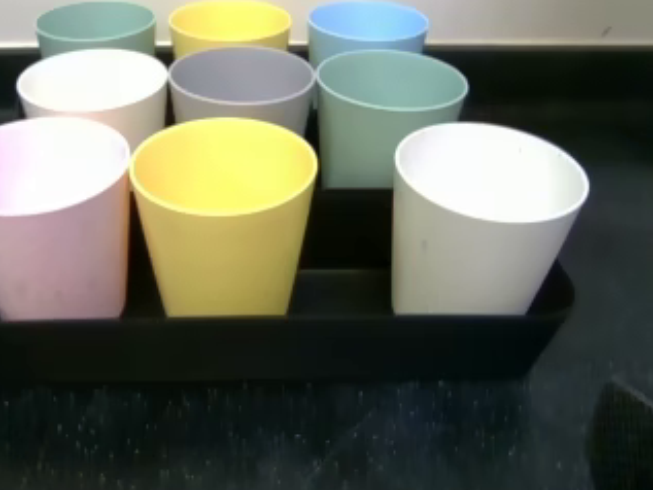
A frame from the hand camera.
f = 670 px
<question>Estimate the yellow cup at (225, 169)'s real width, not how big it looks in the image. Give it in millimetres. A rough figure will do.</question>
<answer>64</answer>
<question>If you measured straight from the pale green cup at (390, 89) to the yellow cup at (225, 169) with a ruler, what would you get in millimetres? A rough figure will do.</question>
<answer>121</answer>
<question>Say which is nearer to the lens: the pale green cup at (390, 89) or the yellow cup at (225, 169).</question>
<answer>yellow cup</answer>
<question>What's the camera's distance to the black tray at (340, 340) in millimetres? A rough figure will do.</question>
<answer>269</answer>
